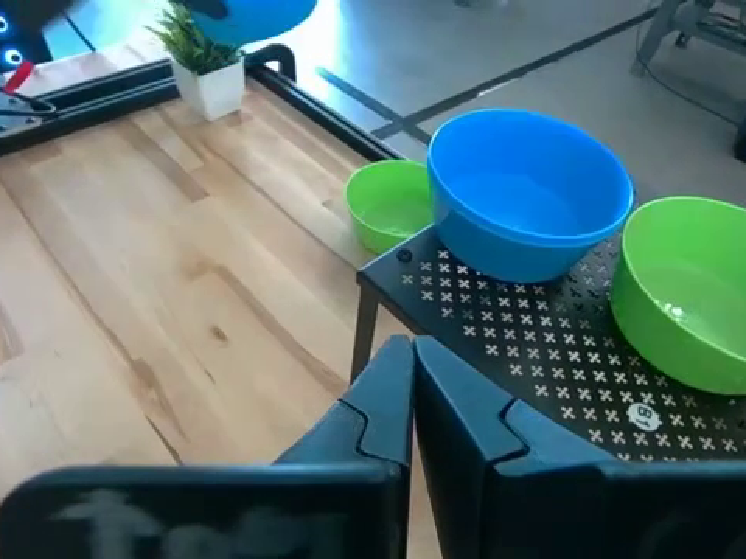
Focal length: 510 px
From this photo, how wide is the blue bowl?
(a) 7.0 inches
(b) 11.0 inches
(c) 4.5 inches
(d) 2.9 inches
(c)
